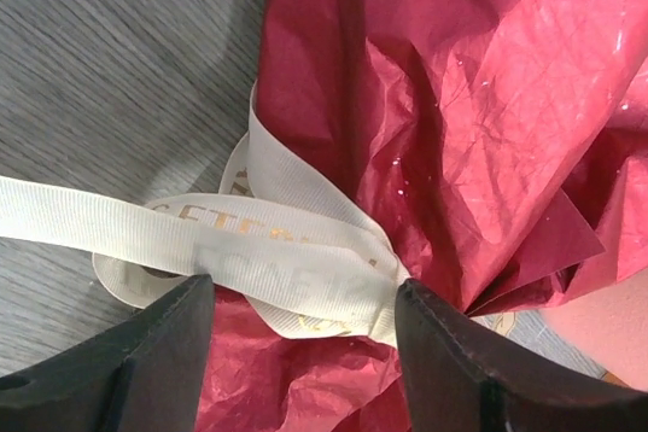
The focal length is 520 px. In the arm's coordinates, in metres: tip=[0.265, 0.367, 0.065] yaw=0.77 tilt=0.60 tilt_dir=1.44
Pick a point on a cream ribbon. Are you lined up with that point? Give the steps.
Cream ribbon: pixel (276, 235)
Spot straight below the gripper: (300, 288)
Error right in the image ≈ -0.009 m
Error up in the image ≈ 0.022 m
Image right, in the arm's axes = (cos(yaw), sin(yaw)) = (cos(0.77), sin(0.77)) = (0.718, 0.696)
Image up, in the arm's axes = (-sin(yaw), cos(yaw)) = (-0.696, 0.718)
Move = error right · image right + error up · image up = -0.009 · (0.718, 0.696) + 0.022 · (-0.696, 0.718) = (-0.022, 0.010) m
Target = tip + move = (0.265, 0.367) + (-0.022, 0.010) = (0.243, 0.377) m
Length of the move = √((-0.022)² + 0.010²) = 0.024 m
Lined up (within 0.02 m)? 0.024 ≥ 0.02, so no
